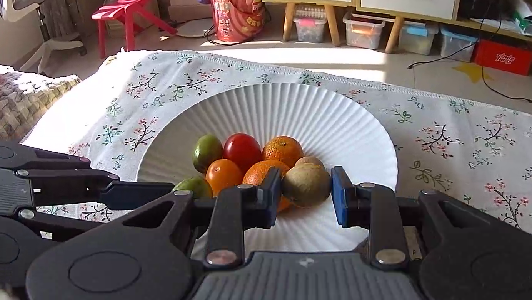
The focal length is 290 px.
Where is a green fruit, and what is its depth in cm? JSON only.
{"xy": [208, 150], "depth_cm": 22.6}
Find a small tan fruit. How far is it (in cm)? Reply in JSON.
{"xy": [306, 184], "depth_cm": 12.8}
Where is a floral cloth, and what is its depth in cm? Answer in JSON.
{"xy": [514, 165], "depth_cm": 24.7}
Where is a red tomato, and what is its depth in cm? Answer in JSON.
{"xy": [242, 148], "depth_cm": 22.9}
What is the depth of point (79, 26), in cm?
148.9
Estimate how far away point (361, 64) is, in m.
1.069
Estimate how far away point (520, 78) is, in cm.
96.4
